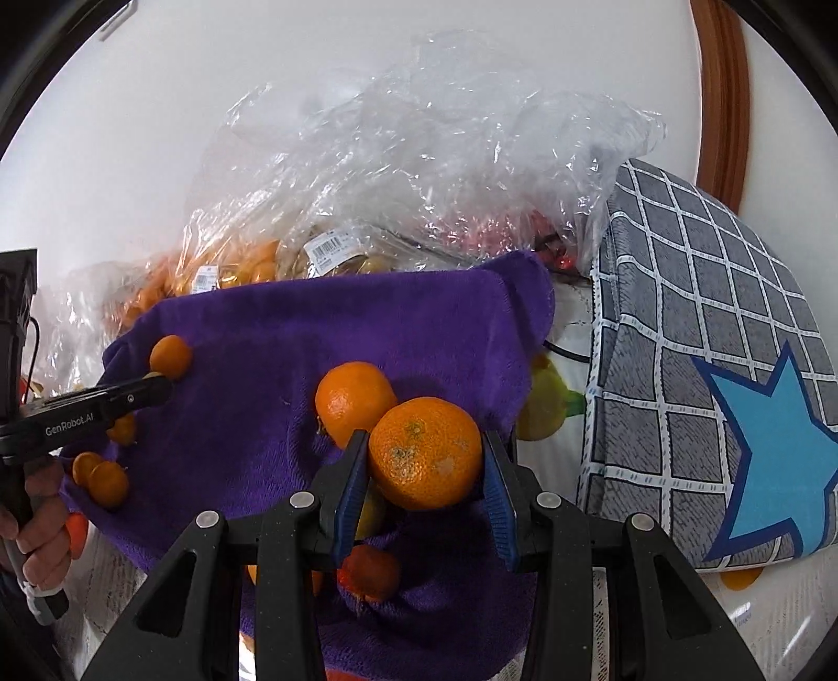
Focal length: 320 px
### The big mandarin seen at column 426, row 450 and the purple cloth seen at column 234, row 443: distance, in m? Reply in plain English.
In the real scene, the big mandarin seen at column 426, row 450 and the purple cloth seen at column 234, row 443 are separated by 0.134 m, point to point.

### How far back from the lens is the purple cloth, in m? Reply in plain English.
The purple cloth has a depth from the camera of 0.163 m.

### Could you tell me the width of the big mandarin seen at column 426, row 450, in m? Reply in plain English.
A grasp on the big mandarin seen at column 426, row 450 requires a jaw opening of about 0.038 m.

